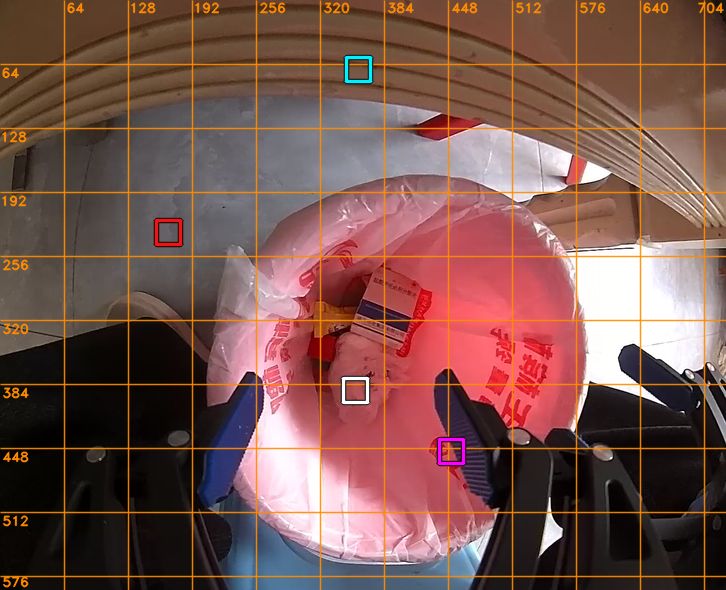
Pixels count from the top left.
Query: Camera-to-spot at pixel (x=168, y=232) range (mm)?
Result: 371
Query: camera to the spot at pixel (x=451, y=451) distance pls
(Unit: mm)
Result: 260
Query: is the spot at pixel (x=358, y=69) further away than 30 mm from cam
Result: Yes.
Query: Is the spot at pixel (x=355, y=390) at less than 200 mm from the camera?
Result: No.
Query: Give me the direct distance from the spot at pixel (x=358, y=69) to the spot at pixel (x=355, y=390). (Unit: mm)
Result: 335
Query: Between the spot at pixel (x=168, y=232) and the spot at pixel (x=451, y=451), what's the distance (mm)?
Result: 444
